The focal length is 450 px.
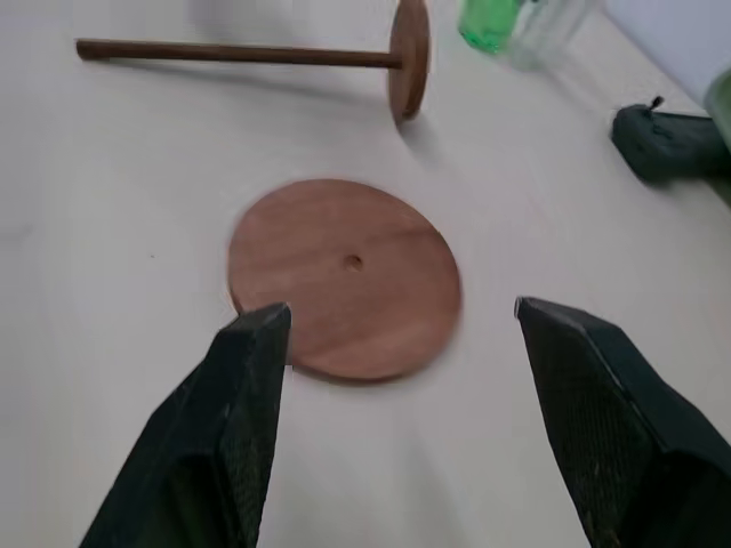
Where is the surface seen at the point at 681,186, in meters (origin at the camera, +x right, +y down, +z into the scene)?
(0.319, -0.086, 0.444)

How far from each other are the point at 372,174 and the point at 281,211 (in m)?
0.089

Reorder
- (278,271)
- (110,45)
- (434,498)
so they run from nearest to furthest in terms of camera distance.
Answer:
(434,498) < (278,271) < (110,45)

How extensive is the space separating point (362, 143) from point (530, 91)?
237mm

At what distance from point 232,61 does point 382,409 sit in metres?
0.267

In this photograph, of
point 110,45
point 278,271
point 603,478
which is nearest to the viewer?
point 603,478

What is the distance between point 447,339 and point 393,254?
62 millimetres

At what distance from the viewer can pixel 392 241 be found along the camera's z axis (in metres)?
0.285

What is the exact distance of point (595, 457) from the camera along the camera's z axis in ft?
0.225

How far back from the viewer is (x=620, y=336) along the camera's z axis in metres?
0.073

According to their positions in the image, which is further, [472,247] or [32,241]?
[472,247]

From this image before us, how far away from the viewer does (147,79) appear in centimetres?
32.1

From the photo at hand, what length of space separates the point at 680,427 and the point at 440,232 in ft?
0.857

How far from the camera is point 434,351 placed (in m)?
0.247

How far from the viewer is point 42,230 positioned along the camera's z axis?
9.22 inches

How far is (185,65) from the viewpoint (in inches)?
13.40

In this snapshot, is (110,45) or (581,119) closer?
(110,45)

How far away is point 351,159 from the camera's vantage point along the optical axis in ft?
1.096

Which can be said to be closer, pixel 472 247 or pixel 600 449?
pixel 600 449

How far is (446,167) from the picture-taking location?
36.0 centimetres

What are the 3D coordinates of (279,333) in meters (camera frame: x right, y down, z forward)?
(-0.016, 0.012, 0.091)

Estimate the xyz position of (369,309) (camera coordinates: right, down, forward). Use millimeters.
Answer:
(5, 20, 251)

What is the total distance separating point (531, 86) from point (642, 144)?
0.129m
